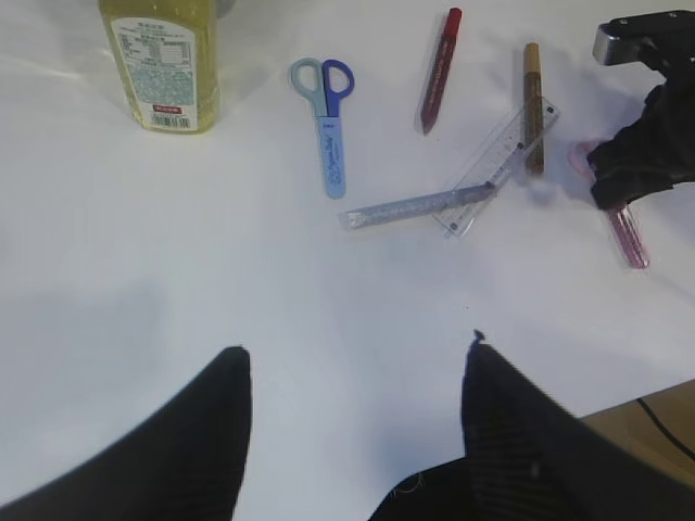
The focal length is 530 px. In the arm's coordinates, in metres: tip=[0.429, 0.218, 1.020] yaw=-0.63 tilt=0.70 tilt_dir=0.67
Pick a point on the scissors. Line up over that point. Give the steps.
Scissors: pixel (324, 98)
Where the gripper would land: (267, 398)
Gap right in the image ≈ 0.033 m
Gap up in the image ≈ 0.236 m
Image right, in the arm's axes = (cos(yaw), sin(yaw)) = (cos(-0.63), sin(-0.63)) = (0.808, -0.589)
Image up, in the arm's axes = (-sin(yaw), cos(yaw)) = (0.589, 0.808)
Move = gap right × image right + gap up × image up = 0.033 × (0.808, -0.589) + 0.236 × (0.589, 0.808) = (0.166, 0.171) m
Goal = tip + move = (0.429, 0.218) + (0.166, 0.171) = (0.595, 0.389) m
Length of the move = √(0.166² + 0.171²) = 0.238 m
Lined up already (within 0.02 m)? 0.238 ≥ 0.02, so no
